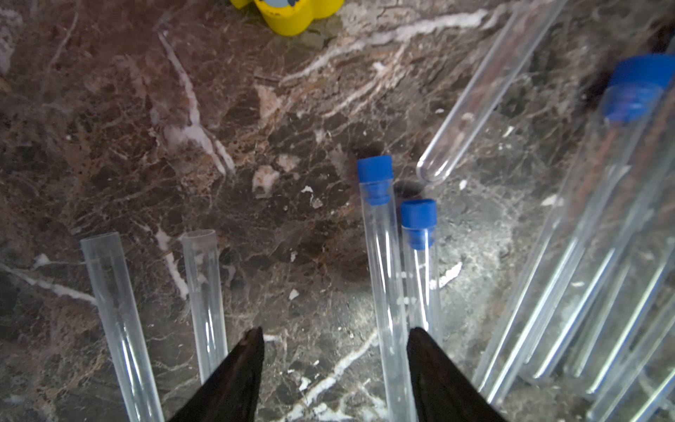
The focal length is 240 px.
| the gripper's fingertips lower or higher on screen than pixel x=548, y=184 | Lower |
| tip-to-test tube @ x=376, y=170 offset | Right by 19mm, up by 54mm, forward by 35mm |
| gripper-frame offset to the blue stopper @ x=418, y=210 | Right by 37mm, up by 40mm, forward by 29mm |
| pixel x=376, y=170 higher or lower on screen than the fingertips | Higher |
